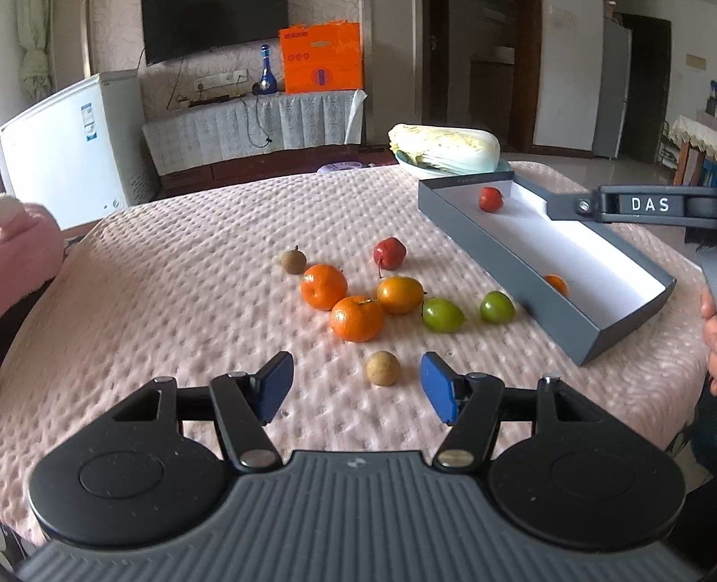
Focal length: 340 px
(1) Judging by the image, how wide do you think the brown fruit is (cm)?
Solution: 2.5
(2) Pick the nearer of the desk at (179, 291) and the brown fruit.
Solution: brown fruit
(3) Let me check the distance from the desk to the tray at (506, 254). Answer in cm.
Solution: 33.0
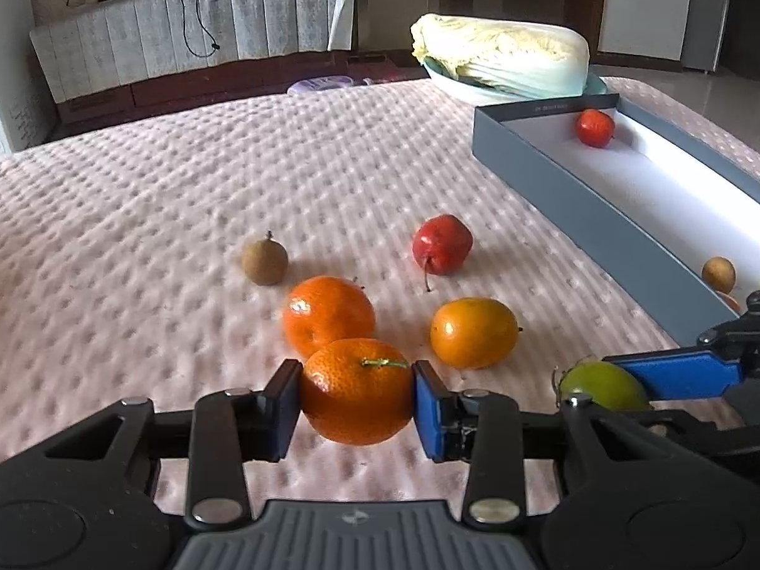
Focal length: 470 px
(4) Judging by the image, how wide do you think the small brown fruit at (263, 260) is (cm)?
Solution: 2.6
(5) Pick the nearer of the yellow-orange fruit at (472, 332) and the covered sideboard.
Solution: yellow-orange fruit
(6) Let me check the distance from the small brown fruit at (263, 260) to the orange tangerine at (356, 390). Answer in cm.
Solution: 12.6
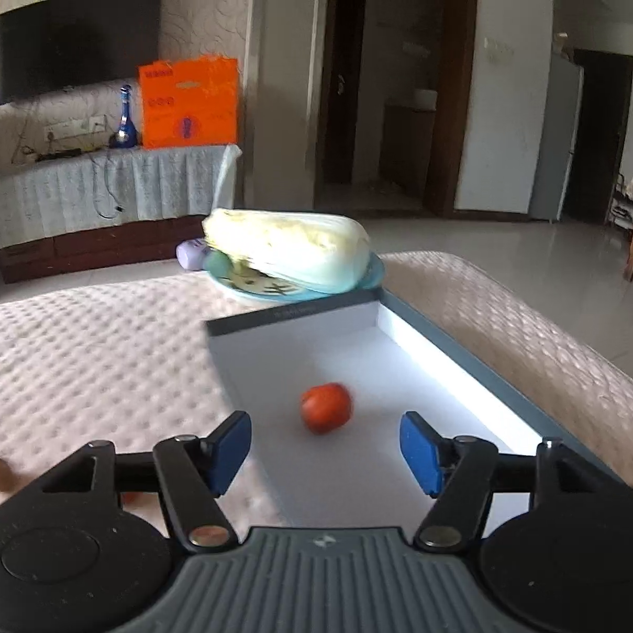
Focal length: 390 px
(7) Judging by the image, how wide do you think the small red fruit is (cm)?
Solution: 3.6
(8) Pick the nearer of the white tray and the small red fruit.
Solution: small red fruit
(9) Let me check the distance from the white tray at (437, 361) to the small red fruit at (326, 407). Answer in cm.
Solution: 11.7
